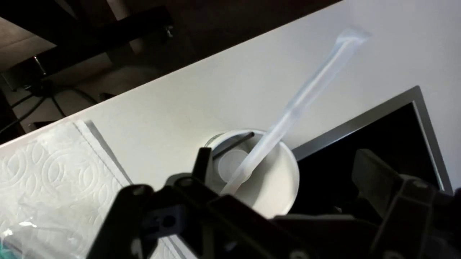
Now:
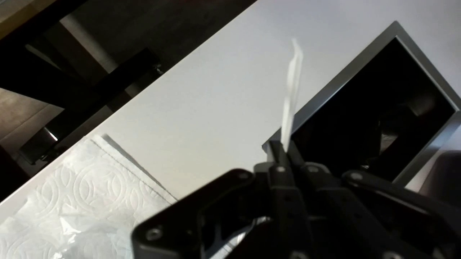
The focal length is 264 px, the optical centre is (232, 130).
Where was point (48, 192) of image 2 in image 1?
[15, 166]
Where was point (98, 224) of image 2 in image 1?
[59, 209]
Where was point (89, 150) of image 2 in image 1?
[69, 133]
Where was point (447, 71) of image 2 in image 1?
[447, 150]
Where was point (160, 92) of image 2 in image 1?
[159, 92]
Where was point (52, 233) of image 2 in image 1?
[10, 206]
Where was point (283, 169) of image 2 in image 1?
on the gripper
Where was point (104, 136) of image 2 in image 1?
[88, 122]
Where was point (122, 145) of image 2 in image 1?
[105, 137]
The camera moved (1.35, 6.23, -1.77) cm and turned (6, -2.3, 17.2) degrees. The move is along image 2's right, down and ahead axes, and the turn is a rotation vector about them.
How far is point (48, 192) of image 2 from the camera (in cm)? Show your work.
In image 1: (15, 166)
Lens distortion: small
With the camera's turn undone = (15, 166) rotated by (-6, 2.3, -17.2) degrees = (50, 254)
Disparity in y = 254 - 192 = 62 px
Pixels from centre = 254 - 130 = 124 px
Depth = (focal length × move down - pixels from centre × move ahead) / disparity = (264 × 6.23 - 124 × (-1.77)) / 62 = (1644.72 - (-219.48)) / 62 = 1864.2 / 62 = 30.1 cm
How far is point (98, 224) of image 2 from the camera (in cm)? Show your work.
In image 1: (59, 209)
Lens distortion: small
With the camera's turn undone = (59, 209) rotated by (-6, 2.3, -17.2) degrees = (102, 286)
Disparity in y = 286 - 224 = 62 px
Pixels from centre = 286 - 130 = 156 px
Depth = (focal length × move down - pixels from centre × move ahead) / disparity = (264 × 6.23 - 156 × (-1.77)) / 62 = (1644.72 - (-276.12)) / 62 = 1920.84 / 62 = 31.0 cm
